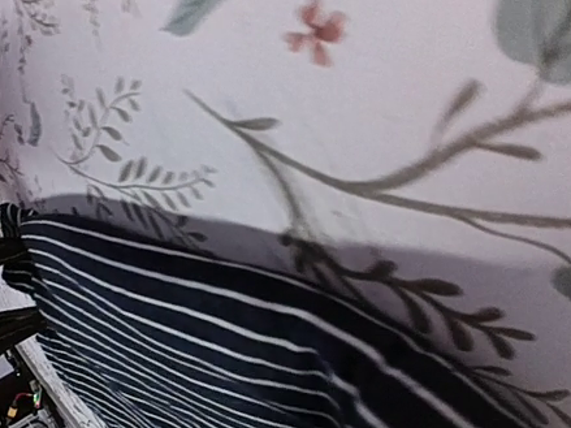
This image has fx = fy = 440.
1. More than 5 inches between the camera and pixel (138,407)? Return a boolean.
True
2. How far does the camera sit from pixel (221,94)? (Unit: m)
0.083 metres
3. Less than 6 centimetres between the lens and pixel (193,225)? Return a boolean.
False
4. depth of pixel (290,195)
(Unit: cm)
8.0 centimetres
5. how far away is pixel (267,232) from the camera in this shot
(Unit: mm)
87 millimetres
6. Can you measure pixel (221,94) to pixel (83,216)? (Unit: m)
0.097 metres
